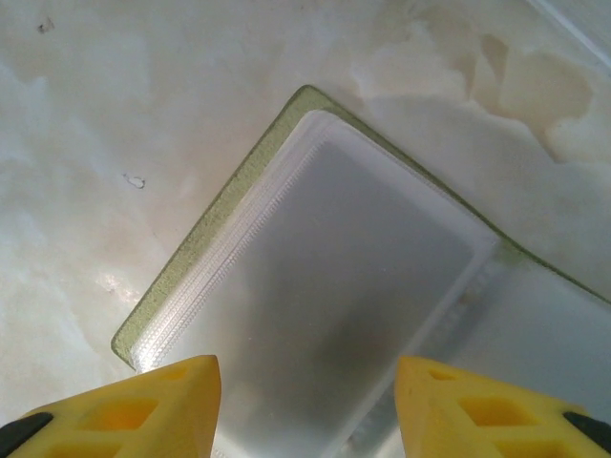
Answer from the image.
(1) I need to know which of the spot at (12, 99) and the spot at (102, 418) is farther from the camera.
Solution: spot at (12, 99)
(2) camera to the spot at (392, 296) distance pls
(Unit: mm) Leave out the unit.
Solution: 119
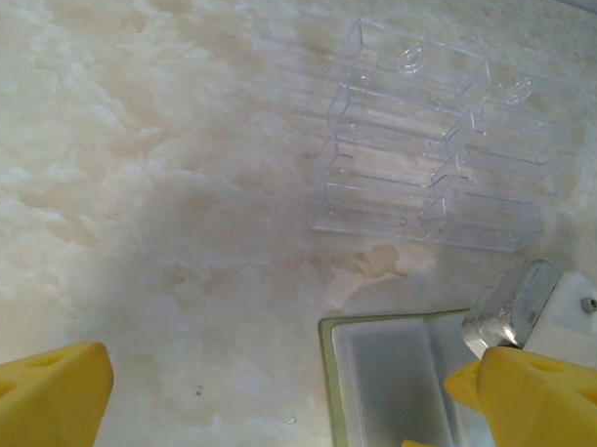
(3) I need to know which of the spot at (358, 395) and the spot at (377, 276) is farther from the camera.
Solution: spot at (377, 276)
(4) camera to the spot at (119, 104) distance pls
(Unit: mm) Leave out the unit.
Solution: 266
